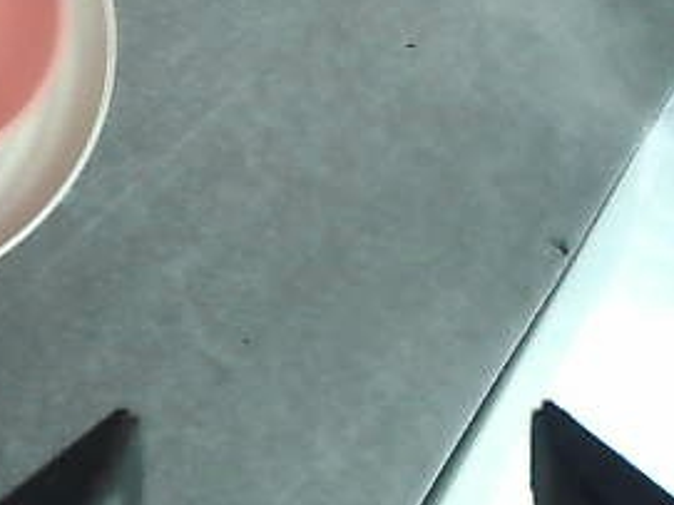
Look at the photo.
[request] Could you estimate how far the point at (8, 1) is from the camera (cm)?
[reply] 34.7
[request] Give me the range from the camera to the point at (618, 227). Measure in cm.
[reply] 49.1
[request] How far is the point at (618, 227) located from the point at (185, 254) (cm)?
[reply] 20.3
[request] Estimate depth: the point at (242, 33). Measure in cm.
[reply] 43.8
